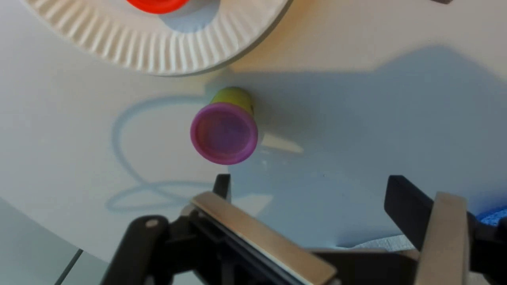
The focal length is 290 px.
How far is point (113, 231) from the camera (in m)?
0.367
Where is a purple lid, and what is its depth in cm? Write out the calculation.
Pixel: (224, 135)
Edge pixels: (190, 133), (257, 133)
Size in the image = 257 - 190 = 67 px
Physical size ≈ 5.0 cm
Depth = focal length × physical size / size in the image = 290 × 5.0 / 67 = 21.6 cm
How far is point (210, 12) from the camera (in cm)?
21.7
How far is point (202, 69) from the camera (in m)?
0.227
